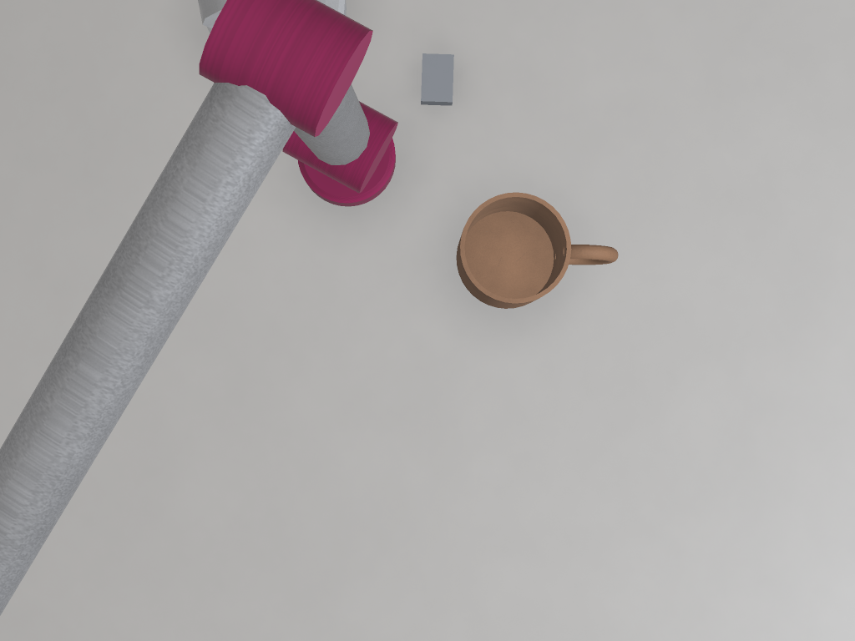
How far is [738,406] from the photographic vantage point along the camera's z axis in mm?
1275

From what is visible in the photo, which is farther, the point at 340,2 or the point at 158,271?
the point at 340,2

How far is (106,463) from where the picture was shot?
127.2cm

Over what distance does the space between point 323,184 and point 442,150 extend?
0.096m

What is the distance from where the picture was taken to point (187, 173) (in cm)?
76.7

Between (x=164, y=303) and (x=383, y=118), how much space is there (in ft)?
1.261

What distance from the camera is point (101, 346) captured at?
2.594 feet

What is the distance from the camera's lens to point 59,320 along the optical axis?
1274mm

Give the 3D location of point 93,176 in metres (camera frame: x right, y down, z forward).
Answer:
(-0.242, -0.104, 1.277)

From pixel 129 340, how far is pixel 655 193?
0.582 meters

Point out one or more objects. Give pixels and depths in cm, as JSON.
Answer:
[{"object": "block", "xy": [437, 79], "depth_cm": 126.2}]

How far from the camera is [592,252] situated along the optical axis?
117.8 centimetres

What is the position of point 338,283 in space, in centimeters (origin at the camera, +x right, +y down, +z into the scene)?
(-6.4, -2.7, 127.6)

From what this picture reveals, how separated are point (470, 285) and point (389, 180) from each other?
11.4 cm

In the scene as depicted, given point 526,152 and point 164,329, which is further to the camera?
point 526,152

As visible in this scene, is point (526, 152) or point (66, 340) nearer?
point (66, 340)

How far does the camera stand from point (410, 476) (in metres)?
1.273

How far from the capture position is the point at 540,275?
4.176 feet
